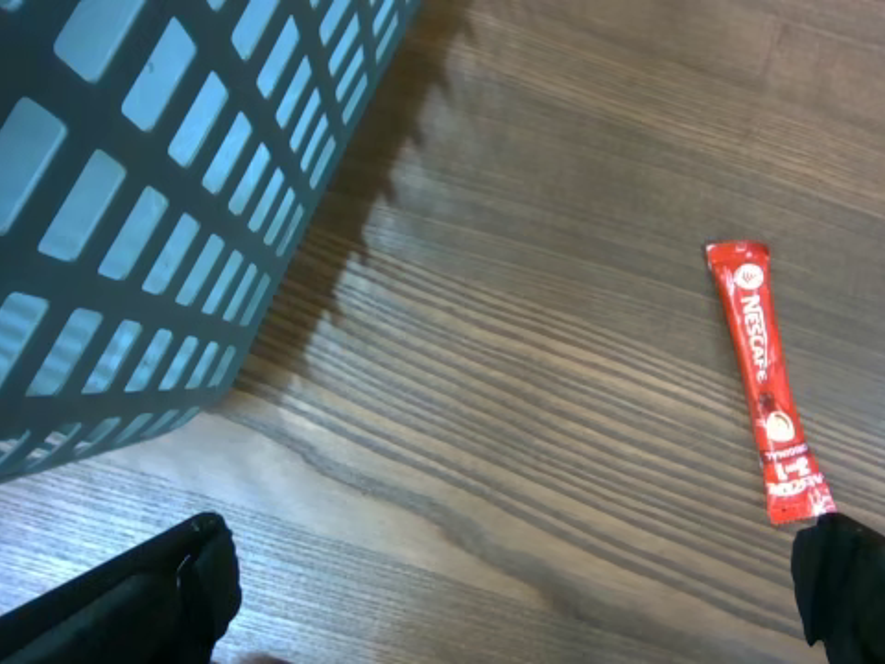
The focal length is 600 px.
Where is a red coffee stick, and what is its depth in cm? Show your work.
Pixel: (801, 498)
Opposite edges: (735, 242), (804, 517)
Span in pixels = √((804 − 735)² + (517 − 242)²) = 284 px
Real span ≈ 15.3 cm
Depth = focal length × real span ÷ span in pixels = 600 × 15.3 ÷ 284 = 32.3 cm
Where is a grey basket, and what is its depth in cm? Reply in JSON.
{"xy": [144, 118], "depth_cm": 14.9}
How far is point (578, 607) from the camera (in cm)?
30.9
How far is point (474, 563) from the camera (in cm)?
30.9
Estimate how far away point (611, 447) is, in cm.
32.1
